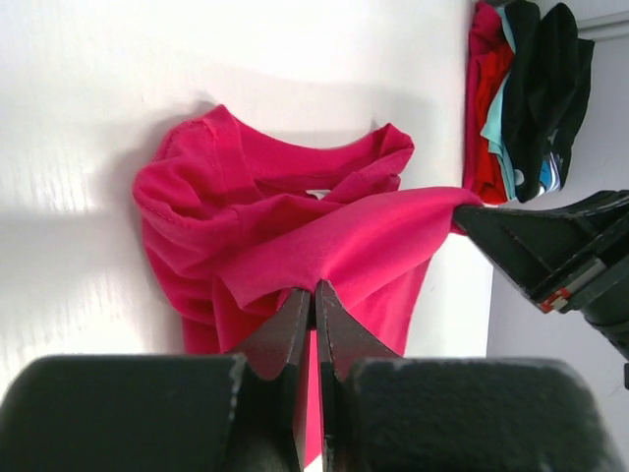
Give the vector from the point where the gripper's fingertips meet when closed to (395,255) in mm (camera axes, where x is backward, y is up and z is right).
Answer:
(-63, 10, 45)

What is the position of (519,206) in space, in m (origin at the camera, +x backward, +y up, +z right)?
(-0.701, 0.064, 0.370)

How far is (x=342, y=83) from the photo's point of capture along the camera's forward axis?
28.8cm

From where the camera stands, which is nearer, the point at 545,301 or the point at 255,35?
the point at 255,35

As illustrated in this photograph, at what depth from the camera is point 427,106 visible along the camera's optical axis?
405 millimetres

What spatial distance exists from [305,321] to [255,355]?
0.027 meters

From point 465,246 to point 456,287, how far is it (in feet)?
0.202

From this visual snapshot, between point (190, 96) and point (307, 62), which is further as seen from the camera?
point (307, 62)

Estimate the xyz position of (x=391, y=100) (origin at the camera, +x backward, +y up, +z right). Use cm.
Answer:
(-34.7, 12.7, 6.7)

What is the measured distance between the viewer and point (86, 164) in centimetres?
16.0

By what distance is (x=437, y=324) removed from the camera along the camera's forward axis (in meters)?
0.512

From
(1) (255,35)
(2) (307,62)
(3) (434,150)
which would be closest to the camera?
(1) (255,35)

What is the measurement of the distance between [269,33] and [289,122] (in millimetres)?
52

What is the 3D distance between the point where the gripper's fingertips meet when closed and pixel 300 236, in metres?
0.029

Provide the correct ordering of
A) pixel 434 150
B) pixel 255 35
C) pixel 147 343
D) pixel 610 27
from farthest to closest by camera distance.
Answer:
1. pixel 610 27
2. pixel 434 150
3. pixel 255 35
4. pixel 147 343

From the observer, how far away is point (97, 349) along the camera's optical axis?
173 mm

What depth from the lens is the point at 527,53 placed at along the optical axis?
44.6 centimetres

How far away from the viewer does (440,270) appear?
0.497 metres

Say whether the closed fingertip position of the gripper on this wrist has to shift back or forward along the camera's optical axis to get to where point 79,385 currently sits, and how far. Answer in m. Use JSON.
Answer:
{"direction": "back", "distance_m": 0.117}

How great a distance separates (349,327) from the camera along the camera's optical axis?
0.310ft

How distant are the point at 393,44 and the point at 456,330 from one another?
420mm

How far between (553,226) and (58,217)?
0.998ft

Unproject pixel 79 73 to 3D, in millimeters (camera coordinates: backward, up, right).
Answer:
(-154, 68, -96)

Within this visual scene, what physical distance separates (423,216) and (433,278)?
252mm

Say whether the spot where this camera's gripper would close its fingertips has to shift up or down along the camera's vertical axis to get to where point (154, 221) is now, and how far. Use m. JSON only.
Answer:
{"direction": "up", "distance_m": 0.026}

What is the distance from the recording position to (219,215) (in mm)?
190

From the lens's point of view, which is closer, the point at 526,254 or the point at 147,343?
the point at 147,343
